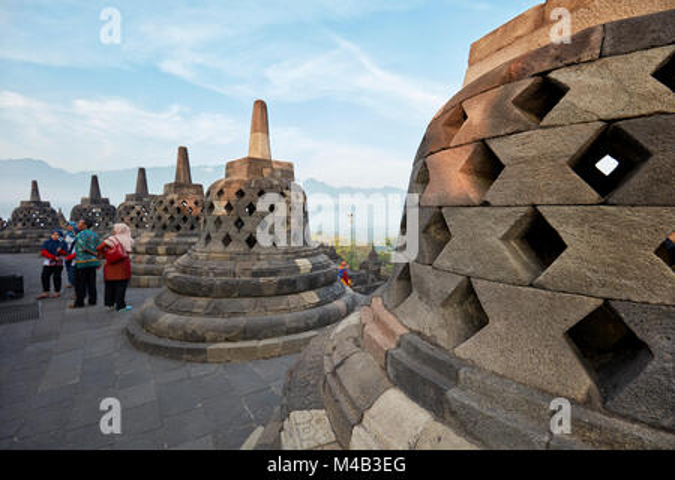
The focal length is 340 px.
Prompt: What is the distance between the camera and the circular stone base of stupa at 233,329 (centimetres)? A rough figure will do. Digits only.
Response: 473

